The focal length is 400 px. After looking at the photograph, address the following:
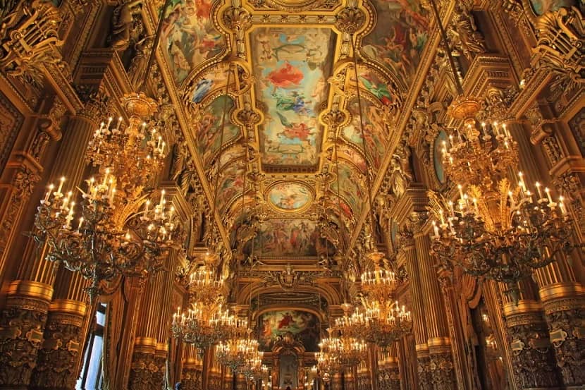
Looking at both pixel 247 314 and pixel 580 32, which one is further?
pixel 247 314

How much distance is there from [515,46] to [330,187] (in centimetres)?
1262

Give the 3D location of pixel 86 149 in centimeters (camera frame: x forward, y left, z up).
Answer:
(654, 333, 74)

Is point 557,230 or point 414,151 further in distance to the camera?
point 414,151

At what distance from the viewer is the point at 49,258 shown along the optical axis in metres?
4.36

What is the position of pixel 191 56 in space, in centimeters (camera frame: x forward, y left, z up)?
(1122, 280, 385)

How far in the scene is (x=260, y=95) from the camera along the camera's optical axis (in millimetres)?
14203

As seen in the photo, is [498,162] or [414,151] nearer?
[498,162]

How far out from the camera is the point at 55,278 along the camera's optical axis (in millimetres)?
5812

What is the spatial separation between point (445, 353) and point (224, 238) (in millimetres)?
12219

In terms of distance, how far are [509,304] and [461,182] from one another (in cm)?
228

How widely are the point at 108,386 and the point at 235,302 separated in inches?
555

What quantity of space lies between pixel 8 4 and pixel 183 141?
7.35 metres

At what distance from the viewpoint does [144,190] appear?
29.2 ft

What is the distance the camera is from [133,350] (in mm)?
9211

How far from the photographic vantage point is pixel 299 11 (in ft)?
35.5

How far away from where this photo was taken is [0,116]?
17.7ft

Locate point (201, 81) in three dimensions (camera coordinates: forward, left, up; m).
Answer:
(12.03, 2.71, 3.37)

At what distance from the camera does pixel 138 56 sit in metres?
8.34

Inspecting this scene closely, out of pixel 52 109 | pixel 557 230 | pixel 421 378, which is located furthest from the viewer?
pixel 421 378

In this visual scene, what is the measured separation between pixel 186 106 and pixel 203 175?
11.0 ft

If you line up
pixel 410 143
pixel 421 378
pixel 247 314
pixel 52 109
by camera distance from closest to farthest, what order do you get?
pixel 52 109 → pixel 421 378 → pixel 410 143 → pixel 247 314

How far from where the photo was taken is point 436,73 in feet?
31.8
